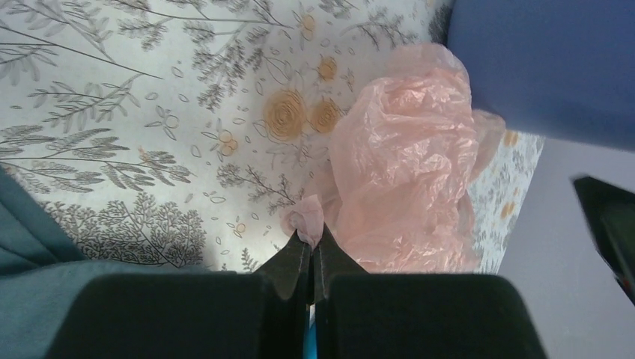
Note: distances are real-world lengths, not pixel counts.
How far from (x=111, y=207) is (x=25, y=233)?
0.039 meters

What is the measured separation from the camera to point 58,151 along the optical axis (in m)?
0.162

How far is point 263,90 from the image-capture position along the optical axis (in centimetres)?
23.0

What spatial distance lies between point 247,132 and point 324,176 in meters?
0.090

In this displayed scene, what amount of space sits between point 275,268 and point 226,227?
162mm

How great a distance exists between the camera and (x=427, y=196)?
186 mm

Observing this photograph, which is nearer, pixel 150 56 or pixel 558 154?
pixel 150 56

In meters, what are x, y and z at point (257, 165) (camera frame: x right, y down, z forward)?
(-0.047, -0.013, 0.243)

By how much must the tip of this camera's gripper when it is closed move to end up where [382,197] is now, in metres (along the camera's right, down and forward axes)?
(0.036, -0.011, 0.025)

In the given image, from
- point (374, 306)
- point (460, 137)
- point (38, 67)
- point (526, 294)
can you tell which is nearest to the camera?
point (374, 306)

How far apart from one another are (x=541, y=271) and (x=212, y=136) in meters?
0.852

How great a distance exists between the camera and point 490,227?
25.19 inches

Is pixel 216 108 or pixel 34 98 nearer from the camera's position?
pixel 34 98

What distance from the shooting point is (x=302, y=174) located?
275mm

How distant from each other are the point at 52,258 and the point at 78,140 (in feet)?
0.206

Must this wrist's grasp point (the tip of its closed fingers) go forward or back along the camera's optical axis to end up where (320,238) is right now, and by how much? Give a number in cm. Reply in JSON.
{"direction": "back", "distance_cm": 3.1}

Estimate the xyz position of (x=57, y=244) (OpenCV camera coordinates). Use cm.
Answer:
(-13.8, 3.3, 16.7)

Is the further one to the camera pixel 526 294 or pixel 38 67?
pixel 526 294

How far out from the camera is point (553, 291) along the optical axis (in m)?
0.742

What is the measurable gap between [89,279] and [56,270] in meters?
0.016

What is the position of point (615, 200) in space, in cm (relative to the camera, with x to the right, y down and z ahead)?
(25.5, 1.5, 27.3)

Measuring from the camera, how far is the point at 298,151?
26.6 centimetres

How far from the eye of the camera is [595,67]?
249 mm

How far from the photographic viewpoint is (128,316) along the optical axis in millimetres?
31

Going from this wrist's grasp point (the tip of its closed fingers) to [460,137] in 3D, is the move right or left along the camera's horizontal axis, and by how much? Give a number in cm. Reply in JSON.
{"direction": "right", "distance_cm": 9.1}

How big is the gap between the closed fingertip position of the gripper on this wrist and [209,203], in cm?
10.6

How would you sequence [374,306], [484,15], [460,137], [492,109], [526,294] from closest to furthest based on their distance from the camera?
[374,306]
[460,137]
[484,15]
[492,109]
[526,294]
